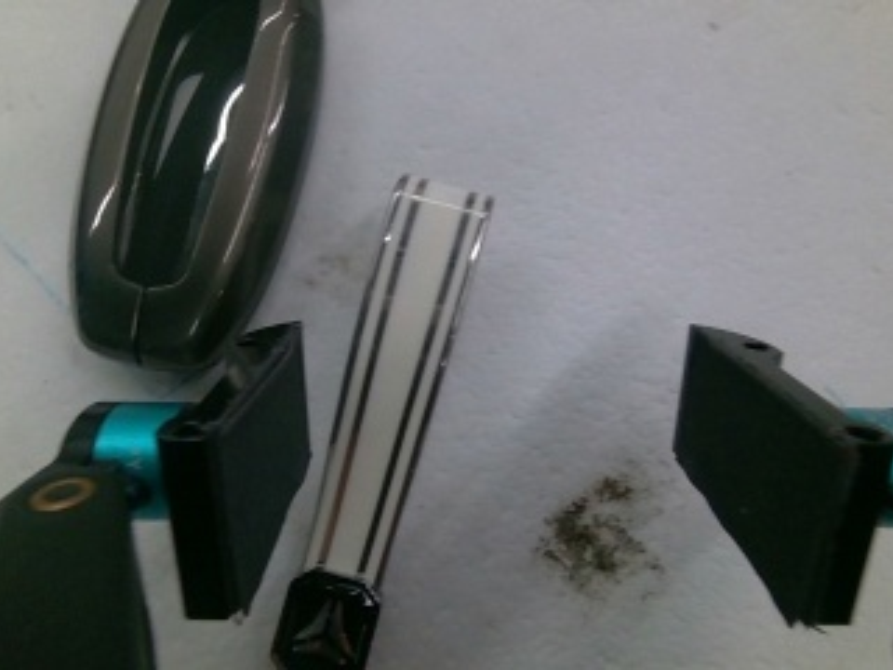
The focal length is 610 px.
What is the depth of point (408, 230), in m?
0.105
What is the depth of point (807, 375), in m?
0.124
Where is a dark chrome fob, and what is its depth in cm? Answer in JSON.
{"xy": [202, 127], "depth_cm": 11.5}
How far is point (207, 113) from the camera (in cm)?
11.5
